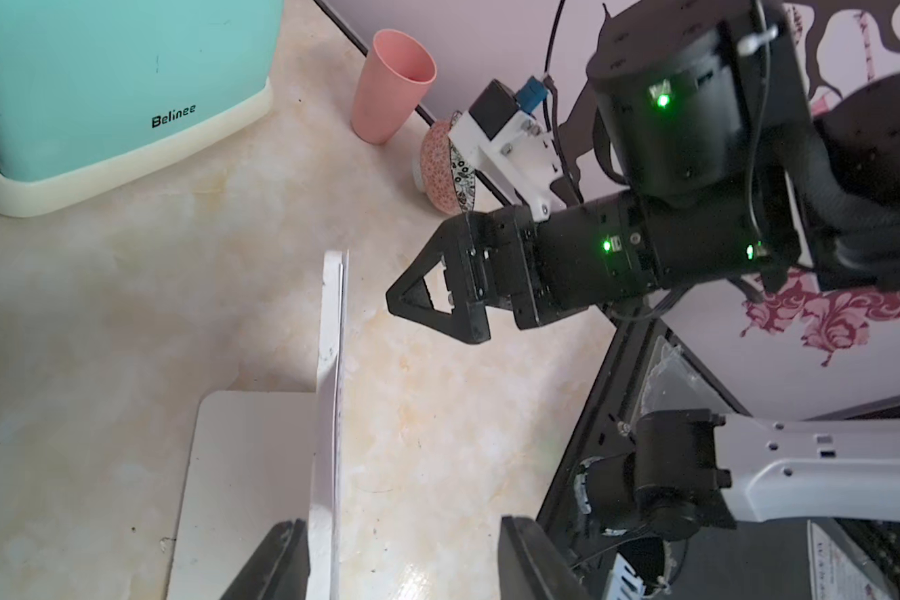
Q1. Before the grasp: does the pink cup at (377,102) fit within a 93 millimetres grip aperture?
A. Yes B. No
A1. A

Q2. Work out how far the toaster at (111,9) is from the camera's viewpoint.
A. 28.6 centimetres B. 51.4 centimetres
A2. A

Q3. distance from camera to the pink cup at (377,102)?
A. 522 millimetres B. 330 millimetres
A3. A

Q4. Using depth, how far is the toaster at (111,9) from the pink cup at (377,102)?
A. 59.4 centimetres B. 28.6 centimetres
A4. B

